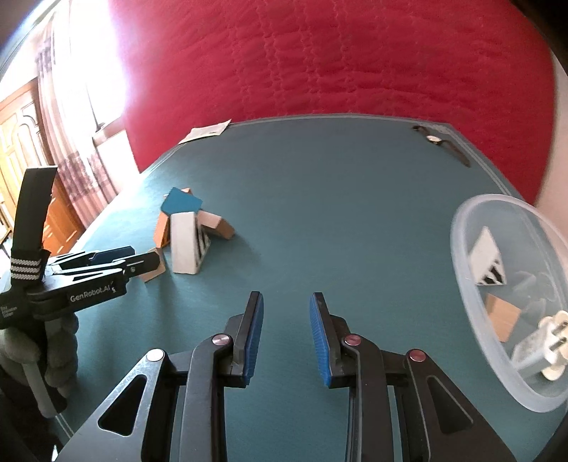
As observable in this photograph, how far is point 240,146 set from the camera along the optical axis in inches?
15.98

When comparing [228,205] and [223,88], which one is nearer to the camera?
[228,205]

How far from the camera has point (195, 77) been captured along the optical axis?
0.509 metres

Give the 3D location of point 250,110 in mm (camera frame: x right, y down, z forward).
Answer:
(-99, -382, 560)

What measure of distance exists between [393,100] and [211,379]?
63.4 cm

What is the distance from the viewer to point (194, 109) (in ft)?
1.928

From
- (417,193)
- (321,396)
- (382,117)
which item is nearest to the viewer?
(321,396)

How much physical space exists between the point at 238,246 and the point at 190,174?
23.1 centimetres

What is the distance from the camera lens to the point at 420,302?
5.37 inches

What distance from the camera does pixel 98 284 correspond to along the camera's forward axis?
109mm

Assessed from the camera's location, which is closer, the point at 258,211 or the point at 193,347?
the point at 193,347

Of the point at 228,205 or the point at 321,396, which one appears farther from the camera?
the point at 228,205

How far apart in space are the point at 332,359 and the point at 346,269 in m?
0.111

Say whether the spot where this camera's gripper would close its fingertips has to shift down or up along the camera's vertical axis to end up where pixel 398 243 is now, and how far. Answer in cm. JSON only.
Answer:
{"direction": "up", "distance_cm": 3.4}

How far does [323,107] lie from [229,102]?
0.924ft

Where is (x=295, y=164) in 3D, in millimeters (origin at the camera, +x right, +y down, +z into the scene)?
(17, -113, 310)

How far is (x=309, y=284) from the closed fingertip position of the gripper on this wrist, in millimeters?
42

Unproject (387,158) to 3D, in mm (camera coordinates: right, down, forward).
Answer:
(158, -126, 291)

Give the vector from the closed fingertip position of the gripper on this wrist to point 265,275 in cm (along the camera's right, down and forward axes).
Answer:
(-1.7, -0.8, 5.0)

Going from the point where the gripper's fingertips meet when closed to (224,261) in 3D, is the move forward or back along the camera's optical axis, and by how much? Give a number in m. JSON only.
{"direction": "forward", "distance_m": 0.069}

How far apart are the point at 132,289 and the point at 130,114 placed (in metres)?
0.892

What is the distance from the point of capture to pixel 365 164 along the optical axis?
11.21 inches

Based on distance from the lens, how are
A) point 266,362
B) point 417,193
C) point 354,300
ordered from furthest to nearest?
point 417,193 > point 354,300 > point 266,362

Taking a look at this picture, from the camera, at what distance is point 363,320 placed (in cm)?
13.8

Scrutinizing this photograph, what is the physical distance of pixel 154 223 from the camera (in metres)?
0.267

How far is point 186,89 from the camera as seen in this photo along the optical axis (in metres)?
0.541

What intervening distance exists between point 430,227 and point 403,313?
0.103m
